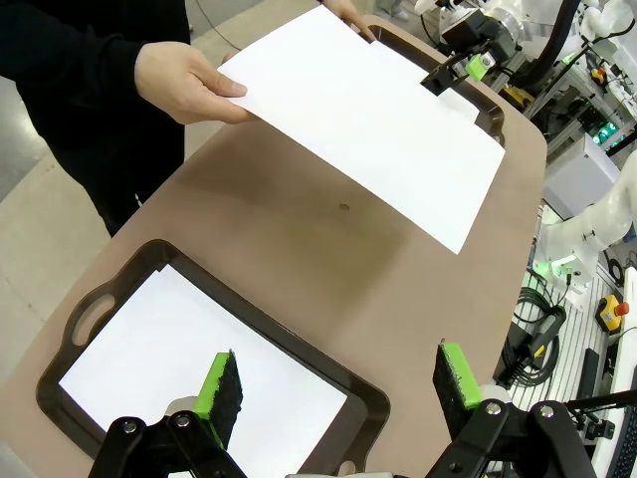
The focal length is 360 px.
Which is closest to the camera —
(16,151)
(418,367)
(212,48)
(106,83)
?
(106,83)

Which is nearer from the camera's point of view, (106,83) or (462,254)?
(106,83)

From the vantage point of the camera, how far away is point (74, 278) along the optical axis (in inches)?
47.95

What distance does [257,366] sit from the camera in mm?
435

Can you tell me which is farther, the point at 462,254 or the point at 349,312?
the point at 462,254

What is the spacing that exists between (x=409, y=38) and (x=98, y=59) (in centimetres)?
76.3

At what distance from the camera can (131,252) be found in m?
0.45

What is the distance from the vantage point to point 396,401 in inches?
18.30

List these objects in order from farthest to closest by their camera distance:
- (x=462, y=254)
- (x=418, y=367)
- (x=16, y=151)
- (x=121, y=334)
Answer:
(x=16, y=151)
(x=462, y=254)
(x=418, y=367)
(x=121, y=334)

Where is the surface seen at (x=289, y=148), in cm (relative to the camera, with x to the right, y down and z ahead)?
(-4.5, -15.4, 57.8)

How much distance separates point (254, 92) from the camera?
1.120 feet

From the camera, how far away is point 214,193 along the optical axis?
0.52 metres

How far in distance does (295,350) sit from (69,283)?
122.9 cm

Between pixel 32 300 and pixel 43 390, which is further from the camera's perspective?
pixel 32 300

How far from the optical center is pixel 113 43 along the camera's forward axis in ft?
1.01

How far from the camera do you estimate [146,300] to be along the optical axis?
429mm

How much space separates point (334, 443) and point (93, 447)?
31.2cm

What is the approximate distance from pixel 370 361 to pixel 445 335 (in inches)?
5.29

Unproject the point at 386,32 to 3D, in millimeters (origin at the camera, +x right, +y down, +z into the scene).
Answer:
(169, -506, 754)

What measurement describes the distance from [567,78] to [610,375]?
1709 millimetres

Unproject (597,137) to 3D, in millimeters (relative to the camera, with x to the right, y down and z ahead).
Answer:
(1798, -668, 1726)

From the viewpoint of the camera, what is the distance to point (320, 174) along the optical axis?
0.57 metres

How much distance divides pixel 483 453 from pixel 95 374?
17.94 inches
